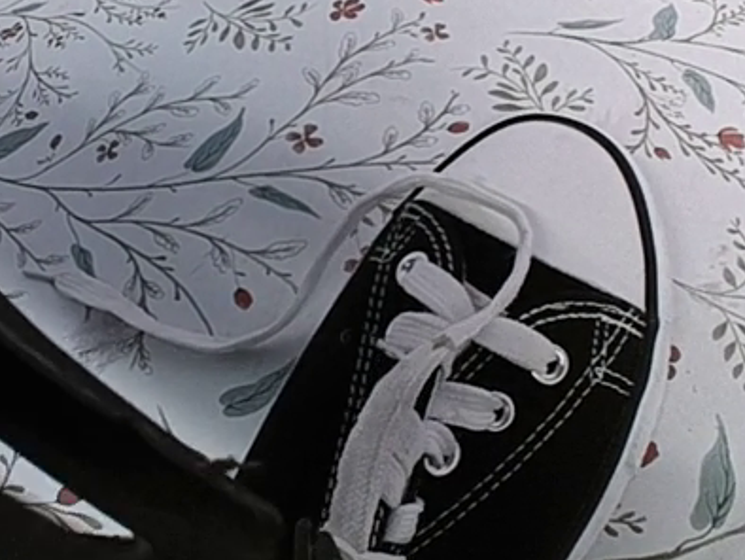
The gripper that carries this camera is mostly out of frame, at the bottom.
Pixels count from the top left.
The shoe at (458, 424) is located 0.059 m from the end effector's fingertips.
